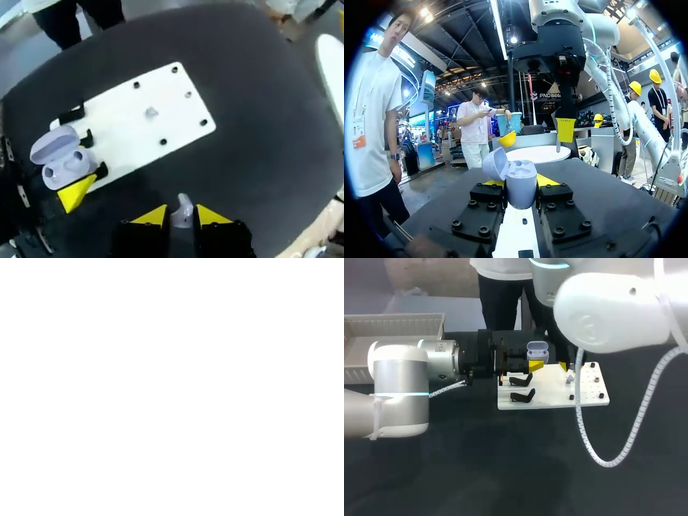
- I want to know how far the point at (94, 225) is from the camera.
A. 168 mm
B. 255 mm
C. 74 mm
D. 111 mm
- B.
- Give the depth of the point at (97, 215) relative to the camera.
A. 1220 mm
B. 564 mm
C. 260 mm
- C.
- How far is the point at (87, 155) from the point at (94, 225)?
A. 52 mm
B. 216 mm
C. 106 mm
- B.
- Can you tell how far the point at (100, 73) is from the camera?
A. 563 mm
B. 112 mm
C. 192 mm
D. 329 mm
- D.
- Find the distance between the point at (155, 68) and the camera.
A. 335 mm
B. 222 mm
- A.
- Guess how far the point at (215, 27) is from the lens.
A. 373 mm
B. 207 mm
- A.
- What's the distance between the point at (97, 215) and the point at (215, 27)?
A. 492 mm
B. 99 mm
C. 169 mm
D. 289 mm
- A.
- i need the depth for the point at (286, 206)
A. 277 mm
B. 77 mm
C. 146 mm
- A.
